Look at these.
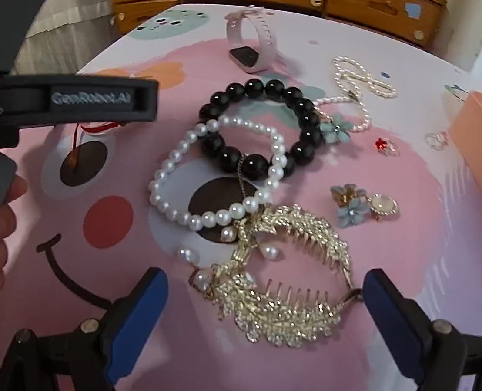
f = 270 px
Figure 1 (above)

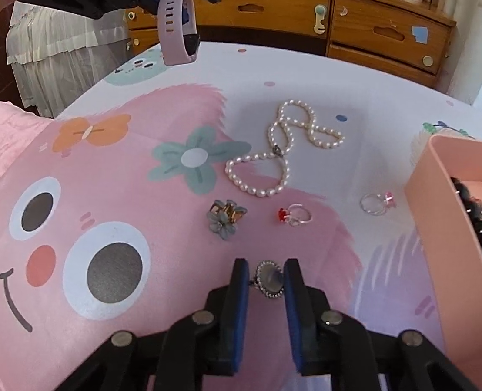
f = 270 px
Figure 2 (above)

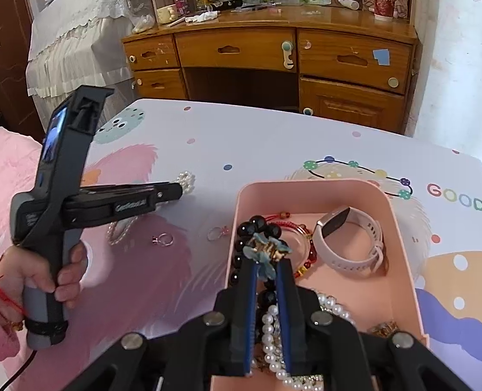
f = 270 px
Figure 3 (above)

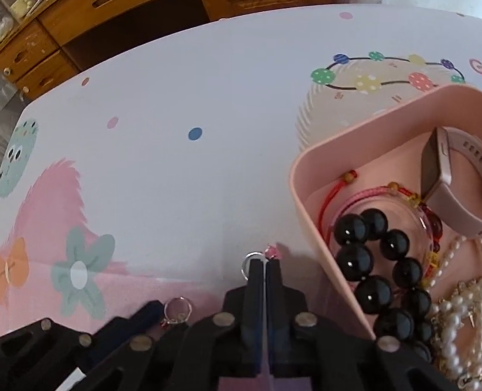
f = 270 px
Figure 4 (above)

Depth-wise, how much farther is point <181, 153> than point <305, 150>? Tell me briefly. 74 millimetres more distance.
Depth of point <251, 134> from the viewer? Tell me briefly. Approximately 167 millimetres.
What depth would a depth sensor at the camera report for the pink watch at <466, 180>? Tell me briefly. I'd say 117 millimetres.
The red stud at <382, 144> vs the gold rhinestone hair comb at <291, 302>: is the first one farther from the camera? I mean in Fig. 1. yes
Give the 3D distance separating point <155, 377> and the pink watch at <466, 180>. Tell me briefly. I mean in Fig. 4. Around 180 millimetres.
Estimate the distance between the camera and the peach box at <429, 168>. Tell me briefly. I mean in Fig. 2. Its depth is about 132 millimetres.
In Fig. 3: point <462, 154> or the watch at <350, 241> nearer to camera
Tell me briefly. The watch at <350, 241>, by the look of it.
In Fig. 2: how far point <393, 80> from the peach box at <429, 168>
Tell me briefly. Around 208 millimetres.
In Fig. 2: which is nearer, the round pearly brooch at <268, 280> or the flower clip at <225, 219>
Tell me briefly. Closer: the round pearly brooch
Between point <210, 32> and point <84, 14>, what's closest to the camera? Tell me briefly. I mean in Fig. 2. Point <84, 14>, by the look of it.
